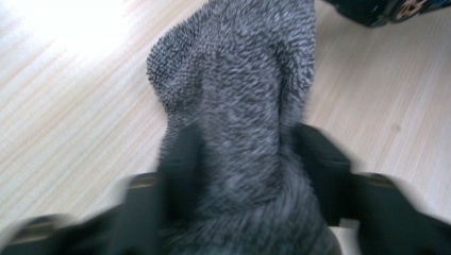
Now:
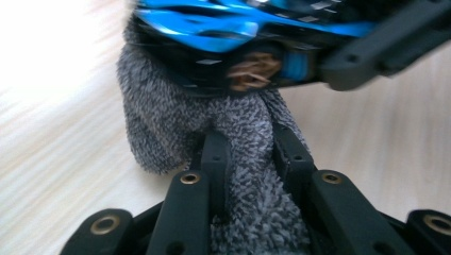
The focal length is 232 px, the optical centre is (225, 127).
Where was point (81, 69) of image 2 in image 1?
out of view
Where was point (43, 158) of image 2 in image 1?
[145, 55]
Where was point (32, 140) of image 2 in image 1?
[133, 41]
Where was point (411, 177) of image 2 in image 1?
out of view
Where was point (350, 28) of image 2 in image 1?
moved
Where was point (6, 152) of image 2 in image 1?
[115, 50]
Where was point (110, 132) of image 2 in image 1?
hidden
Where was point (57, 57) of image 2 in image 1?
out of view
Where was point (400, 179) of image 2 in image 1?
out of view
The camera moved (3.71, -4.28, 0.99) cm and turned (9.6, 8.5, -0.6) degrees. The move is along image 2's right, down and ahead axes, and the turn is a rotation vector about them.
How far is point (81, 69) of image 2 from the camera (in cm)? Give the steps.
Match in image 1: out of view, so can't triangulate
Depth by eye ~ 18.3 cm
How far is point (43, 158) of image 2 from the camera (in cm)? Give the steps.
Match in image 1: (145, 55)
Lens distortion: small
With the camera's turn undone = (145, 55) rotated by (-9.6, -8.5, 0.6) degrees = (109, 92)
Shift in x = 109 - 43 = 66 px
Pixels from centre = 109 - 225 = -116 px
Depth = (focal length * move right - pixels from centre * move ahead) / shift = (232 * 3.71 - (-116) * 0.99) / 66 = (860.72 - (-114.84)) / 66 = 975.56 / 66 = 14.8 cm
